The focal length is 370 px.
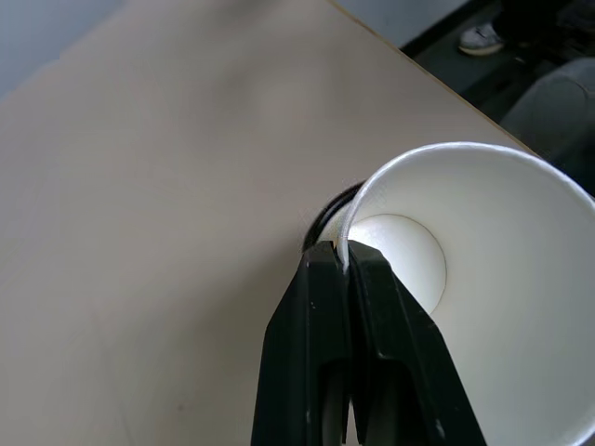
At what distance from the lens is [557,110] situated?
379 mm

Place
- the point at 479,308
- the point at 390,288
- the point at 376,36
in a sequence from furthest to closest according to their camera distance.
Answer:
the point at 376,36 → the point at 479,308 → the point at 390,288

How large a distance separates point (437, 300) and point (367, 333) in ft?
0.328

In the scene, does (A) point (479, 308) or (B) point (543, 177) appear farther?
(A) point (479, 308)

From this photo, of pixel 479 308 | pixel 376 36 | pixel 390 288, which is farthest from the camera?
pixel 376 36

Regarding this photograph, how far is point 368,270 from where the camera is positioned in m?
0.074

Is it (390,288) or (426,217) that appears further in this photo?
(426,217)

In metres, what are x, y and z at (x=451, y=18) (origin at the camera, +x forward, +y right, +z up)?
(1.055, 0.447, 0.600)

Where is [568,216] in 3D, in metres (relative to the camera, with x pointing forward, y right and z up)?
(0.088, 0.066, 0.002)

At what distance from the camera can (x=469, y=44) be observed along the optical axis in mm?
1063

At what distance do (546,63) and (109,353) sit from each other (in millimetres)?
1200

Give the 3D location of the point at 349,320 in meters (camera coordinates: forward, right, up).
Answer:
(0.065, 0.009, -0.017)

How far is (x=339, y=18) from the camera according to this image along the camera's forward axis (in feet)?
1.226

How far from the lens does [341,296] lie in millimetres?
68

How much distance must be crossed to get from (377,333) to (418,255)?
3.69 inches

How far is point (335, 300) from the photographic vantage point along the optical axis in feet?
0.220

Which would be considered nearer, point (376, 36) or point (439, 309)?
point (439, 309)

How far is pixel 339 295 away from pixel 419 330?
0.049ft

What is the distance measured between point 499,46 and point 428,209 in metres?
1.166

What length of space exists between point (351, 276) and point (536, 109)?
417mm

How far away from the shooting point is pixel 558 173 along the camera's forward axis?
0.082 meters

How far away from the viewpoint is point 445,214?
13.4 cm

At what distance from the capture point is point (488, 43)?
1.045m
